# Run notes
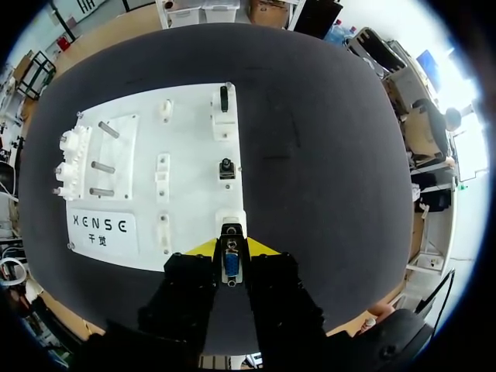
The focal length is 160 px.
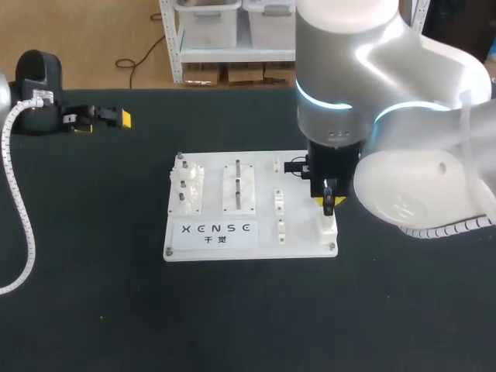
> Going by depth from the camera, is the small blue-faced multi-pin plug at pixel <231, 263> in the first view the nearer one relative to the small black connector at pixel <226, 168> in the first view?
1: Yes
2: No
1
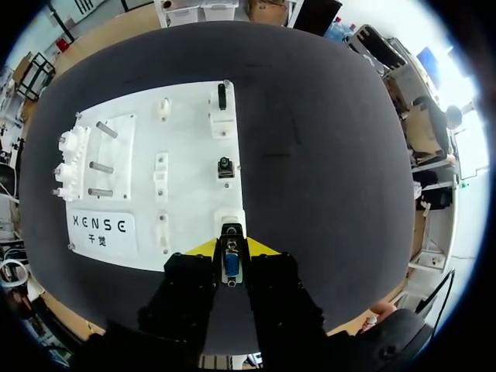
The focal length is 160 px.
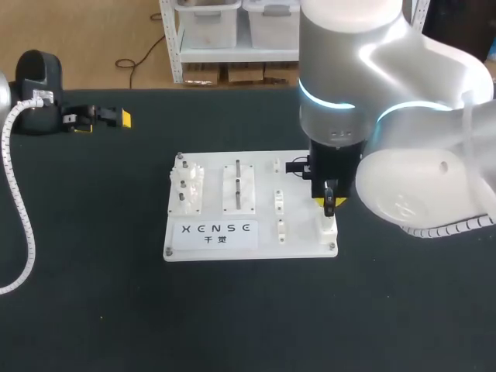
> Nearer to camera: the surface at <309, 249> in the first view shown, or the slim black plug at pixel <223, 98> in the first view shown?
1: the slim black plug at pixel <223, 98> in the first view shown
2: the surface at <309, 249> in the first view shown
1
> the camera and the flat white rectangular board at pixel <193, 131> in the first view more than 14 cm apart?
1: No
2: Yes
2
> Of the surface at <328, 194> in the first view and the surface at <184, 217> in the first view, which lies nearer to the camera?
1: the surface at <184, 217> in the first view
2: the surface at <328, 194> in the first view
1
